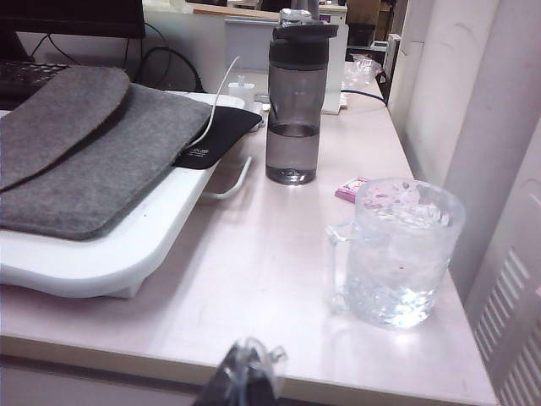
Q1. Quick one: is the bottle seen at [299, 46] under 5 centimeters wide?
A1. No

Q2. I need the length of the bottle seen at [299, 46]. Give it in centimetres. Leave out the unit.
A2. 19.1

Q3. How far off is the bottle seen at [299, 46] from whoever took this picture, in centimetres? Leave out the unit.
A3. 42.0

